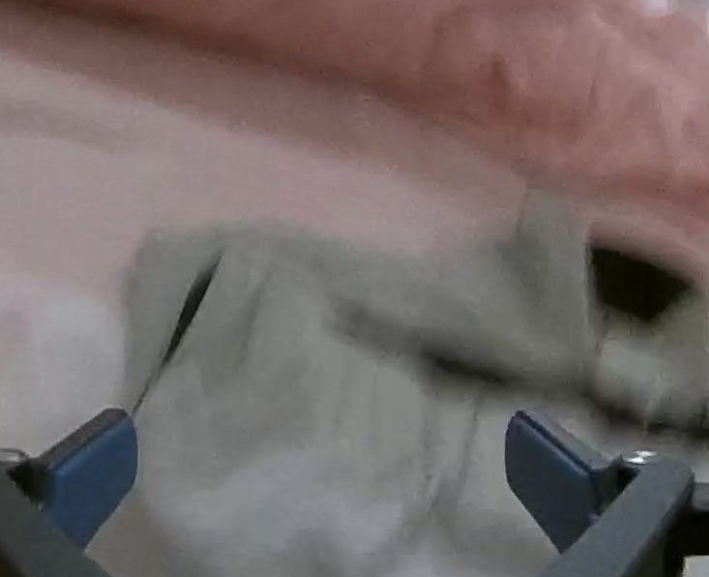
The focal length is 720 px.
further back: the spot at x=352, y=17 or the spot at x=35, y=300: spot at x=352, y=17
further back: the spot at x=605, y=38 or the spot at x=238, y=510: spot at x=605, y=38
further back: the spot at x=537, y=339 or the spot at x=389, y=444: spot at x=537, y=339
viewer distance to the spot at x=56, y=546 (inches): 3.0
Euclidean distance the spot at x=56, y=546 to the spot at x=537, y=339 (inches): 13.3
